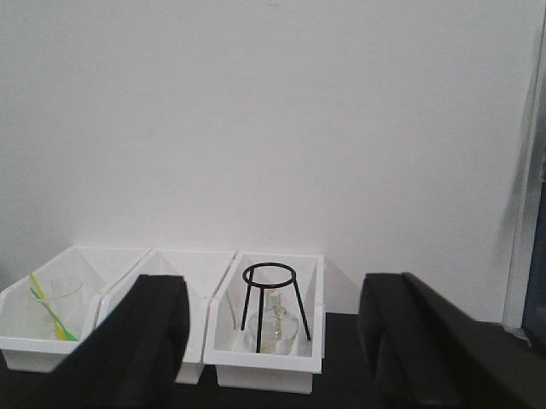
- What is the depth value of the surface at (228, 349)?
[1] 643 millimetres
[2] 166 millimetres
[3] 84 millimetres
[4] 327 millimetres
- 1
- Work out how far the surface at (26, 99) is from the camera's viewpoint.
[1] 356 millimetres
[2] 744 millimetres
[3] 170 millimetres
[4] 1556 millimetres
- 2
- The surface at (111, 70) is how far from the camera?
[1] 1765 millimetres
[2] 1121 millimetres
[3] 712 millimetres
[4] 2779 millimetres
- 3
